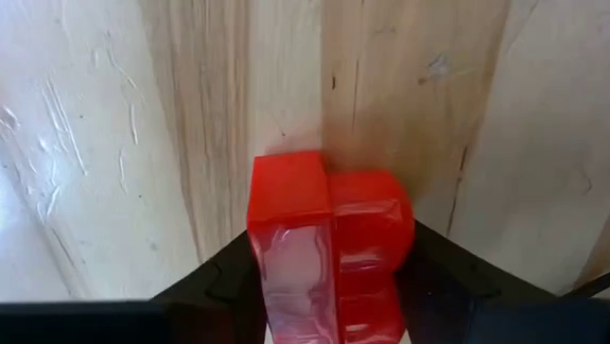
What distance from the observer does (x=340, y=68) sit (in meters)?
0.085

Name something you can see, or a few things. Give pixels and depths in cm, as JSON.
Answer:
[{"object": "red plastic block", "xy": [324, 252], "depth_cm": 7.7}]

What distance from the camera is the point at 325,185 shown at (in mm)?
82

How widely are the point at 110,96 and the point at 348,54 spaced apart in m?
0.064

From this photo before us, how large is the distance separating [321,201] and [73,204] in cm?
8.6

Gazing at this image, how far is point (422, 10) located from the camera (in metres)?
0.078

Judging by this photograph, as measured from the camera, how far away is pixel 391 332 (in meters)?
0.092

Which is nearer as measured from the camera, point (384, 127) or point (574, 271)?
point (384, 127)

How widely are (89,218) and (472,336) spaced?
11.5cm

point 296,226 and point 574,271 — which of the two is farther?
point 574,271

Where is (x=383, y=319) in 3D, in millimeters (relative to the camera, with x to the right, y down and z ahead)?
(20, 38, 90)

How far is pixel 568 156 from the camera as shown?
0.306 ft

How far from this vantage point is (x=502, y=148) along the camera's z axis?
0.093 m

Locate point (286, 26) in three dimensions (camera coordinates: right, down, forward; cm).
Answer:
(-0.4, -3.5, 8.1)

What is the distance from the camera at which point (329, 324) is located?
0.086 meters

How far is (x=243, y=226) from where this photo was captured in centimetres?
11.1

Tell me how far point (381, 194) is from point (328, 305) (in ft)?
0.097
